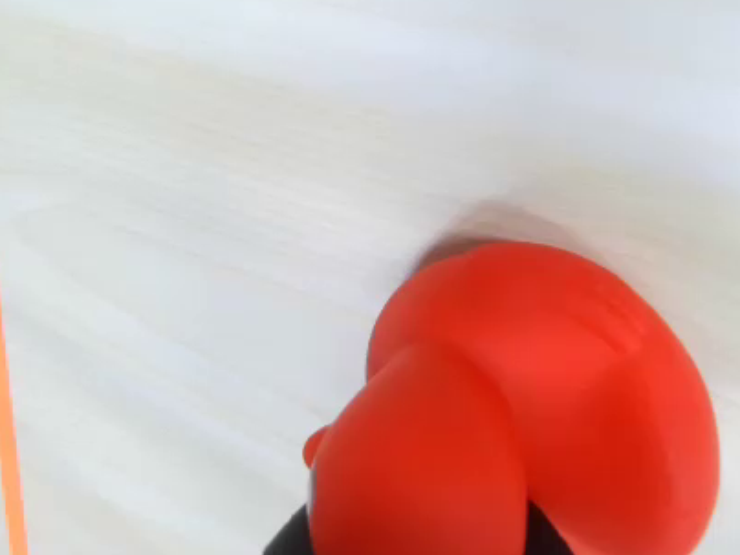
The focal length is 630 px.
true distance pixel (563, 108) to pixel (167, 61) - 3 in
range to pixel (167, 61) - 6 in
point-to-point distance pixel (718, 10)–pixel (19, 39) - 6 in
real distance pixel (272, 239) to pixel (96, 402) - 3 in
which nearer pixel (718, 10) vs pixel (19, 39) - pixel (718, 10)
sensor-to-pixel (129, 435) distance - 7 in
